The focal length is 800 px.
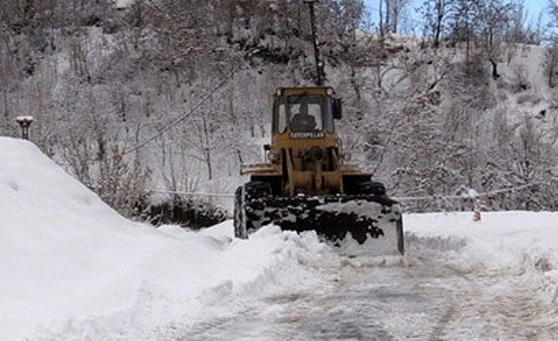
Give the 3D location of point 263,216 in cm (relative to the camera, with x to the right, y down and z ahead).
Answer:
(-27, 81, 1423)

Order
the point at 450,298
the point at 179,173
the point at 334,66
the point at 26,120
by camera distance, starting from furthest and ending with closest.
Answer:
the point at 334,66
the point at 179,173
the point at 26,120
the point at 450,298

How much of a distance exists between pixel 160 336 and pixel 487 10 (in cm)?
5282

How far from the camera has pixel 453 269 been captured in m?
12.8

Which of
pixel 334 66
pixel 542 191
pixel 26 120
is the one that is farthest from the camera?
pixel 334 66

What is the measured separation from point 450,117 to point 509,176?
771 centimetres

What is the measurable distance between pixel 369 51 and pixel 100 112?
715 inches

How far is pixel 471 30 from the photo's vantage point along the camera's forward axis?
55.6 metres

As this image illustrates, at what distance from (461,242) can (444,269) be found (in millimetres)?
4589

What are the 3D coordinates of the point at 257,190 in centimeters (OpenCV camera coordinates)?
(-42, 38, 1555)

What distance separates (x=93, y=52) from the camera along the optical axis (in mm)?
54117

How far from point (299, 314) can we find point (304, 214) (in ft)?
18.5

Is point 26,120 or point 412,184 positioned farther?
point 412,184

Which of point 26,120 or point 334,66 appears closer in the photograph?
point 26,120

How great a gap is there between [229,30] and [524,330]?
1946 inches

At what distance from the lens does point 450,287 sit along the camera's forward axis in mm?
10603

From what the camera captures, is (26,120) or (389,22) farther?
(389,22)

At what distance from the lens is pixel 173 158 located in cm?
4333

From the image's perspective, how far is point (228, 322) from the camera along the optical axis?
26.7 ft

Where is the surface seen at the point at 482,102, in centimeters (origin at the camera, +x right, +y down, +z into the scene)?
(1221, -406, 4855)

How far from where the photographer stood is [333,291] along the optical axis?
405 inches

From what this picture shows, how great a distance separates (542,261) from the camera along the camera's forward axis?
11.0 metres

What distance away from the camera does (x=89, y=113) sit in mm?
44396
